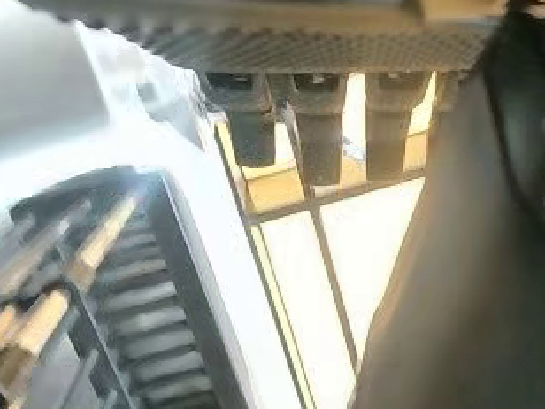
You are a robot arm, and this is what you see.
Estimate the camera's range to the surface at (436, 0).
2.2 in

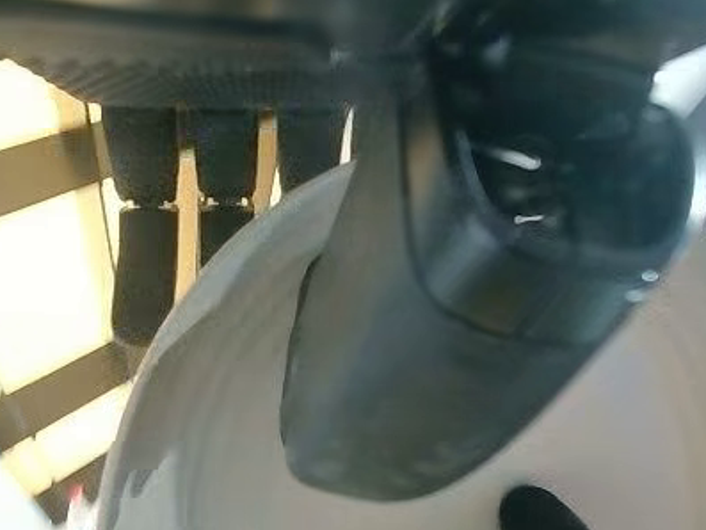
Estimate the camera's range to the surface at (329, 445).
3.0 in

